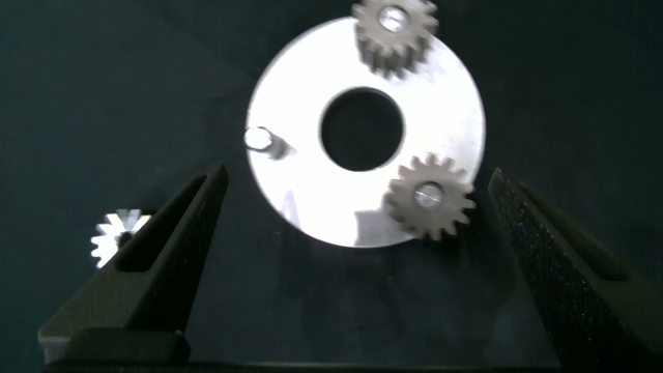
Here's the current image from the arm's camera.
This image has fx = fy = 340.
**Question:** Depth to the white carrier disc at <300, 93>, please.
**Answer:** around 8.0 inches

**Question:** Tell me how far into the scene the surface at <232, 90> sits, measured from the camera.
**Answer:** around 8.6 inches

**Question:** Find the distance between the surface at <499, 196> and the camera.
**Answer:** around 4.6 inches

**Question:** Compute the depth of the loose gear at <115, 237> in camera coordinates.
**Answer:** around 7.7 inches

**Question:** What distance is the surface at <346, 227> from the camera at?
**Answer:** around 7.7 inches

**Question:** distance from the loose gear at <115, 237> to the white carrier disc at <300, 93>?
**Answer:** around 5.4 inches

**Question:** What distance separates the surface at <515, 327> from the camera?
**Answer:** around 7.4 inches

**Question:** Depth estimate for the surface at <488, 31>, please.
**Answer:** around 7.8 inches

